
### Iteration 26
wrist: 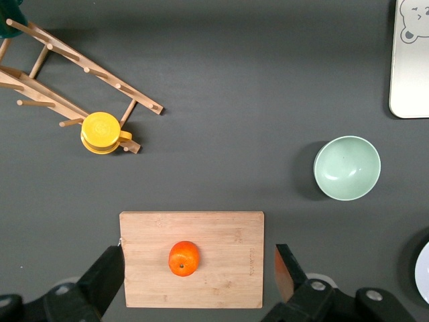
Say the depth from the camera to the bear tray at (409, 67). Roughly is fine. About 551 mm
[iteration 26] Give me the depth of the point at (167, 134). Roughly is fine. About 584 mm

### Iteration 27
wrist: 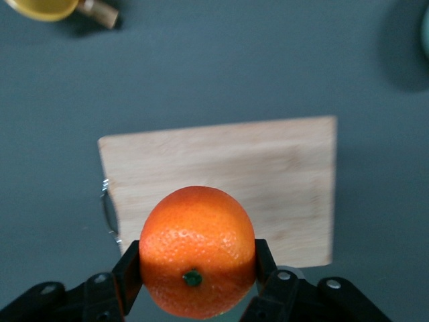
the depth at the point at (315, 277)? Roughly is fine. About 440 mm
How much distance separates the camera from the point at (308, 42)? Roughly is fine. About 345 mm

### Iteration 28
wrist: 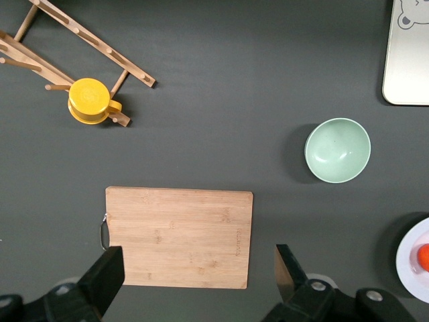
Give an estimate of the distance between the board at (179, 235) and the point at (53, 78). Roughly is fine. About 418 mm
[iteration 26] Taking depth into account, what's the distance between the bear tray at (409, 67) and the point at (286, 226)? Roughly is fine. About 434 mm
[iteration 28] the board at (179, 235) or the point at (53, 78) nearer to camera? The point at (53, 78)
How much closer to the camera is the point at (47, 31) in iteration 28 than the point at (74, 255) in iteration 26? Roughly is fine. 84 mm
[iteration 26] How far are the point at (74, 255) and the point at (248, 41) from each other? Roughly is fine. About 642 mm
